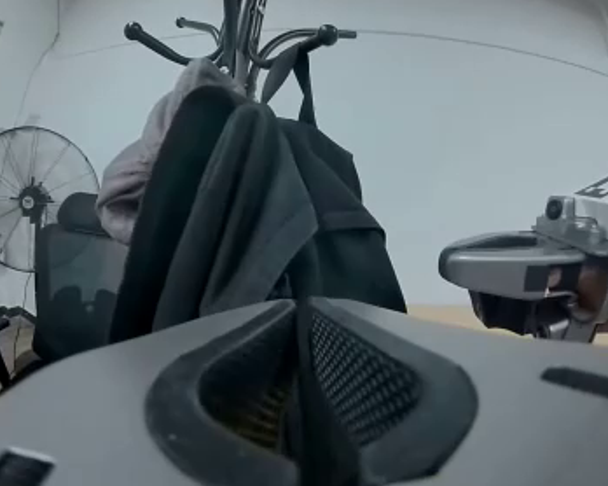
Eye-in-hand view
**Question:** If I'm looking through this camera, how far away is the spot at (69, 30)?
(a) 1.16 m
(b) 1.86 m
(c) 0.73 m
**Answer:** a

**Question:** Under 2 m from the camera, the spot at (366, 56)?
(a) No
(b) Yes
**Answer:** b

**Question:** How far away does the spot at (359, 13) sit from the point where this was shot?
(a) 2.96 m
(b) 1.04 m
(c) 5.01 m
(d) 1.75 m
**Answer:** b

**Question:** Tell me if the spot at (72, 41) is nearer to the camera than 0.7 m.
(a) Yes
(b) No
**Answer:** b

